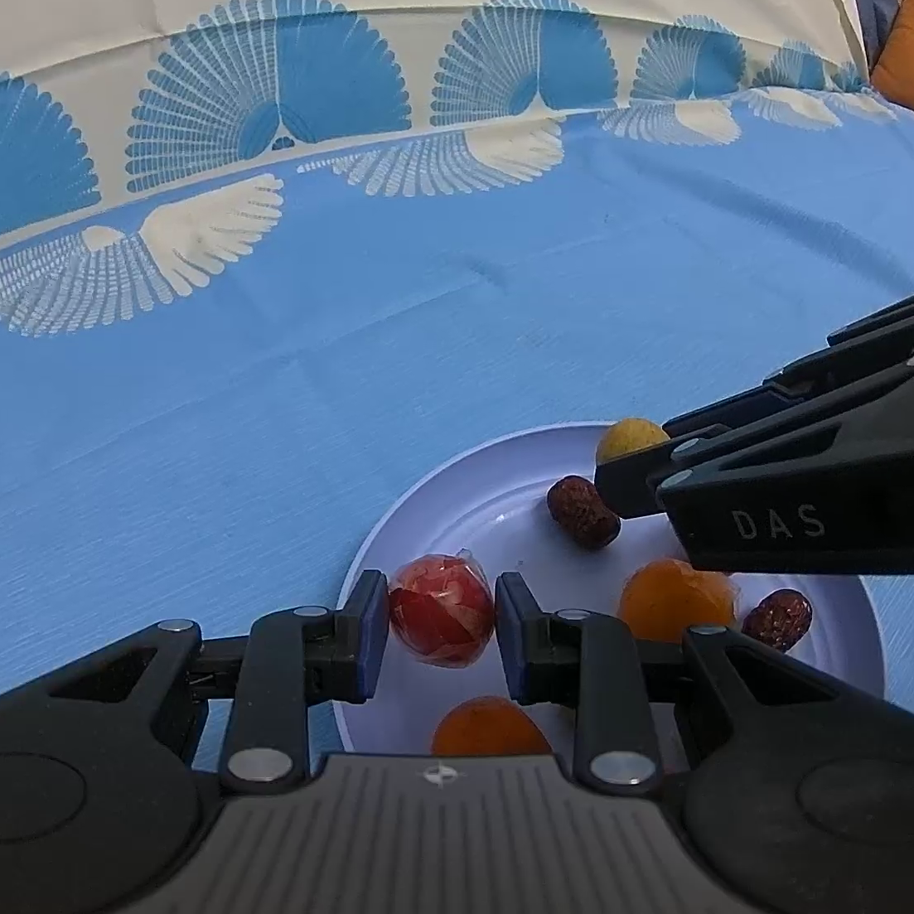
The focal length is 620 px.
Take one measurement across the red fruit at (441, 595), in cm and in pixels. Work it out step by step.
Actual size: about 2.9 cm
Opposite edges: (440, 555), (443, 666)
Apparent size = sqrt((443 - 440)^2 + (666 - 555)^2) = 111 px
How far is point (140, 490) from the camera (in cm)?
27.2
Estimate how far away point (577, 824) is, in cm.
5.1
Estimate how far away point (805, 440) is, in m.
0.092
